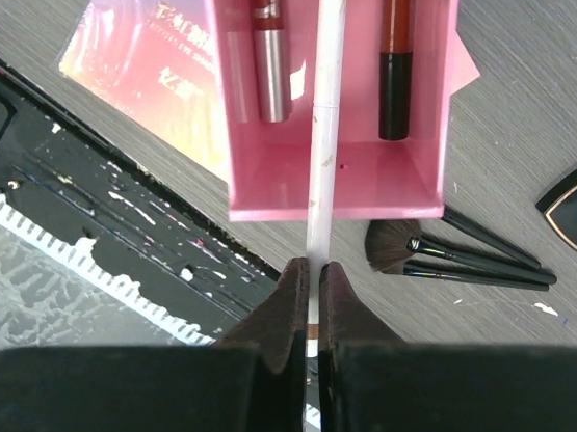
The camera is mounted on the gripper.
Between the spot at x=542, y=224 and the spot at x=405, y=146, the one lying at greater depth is the spot at x=542, y=224.
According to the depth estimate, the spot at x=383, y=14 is 182 millimetres from the camera.
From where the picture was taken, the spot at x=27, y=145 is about 414 millimetres away.
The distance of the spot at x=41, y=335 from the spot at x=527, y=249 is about 514 millimetres.
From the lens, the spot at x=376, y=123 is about 211 millimetres away.
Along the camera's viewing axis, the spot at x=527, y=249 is 411 millimetres out.
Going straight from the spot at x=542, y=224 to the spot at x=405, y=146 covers 271 millimetres.
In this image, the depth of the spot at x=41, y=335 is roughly 507 millimetres.
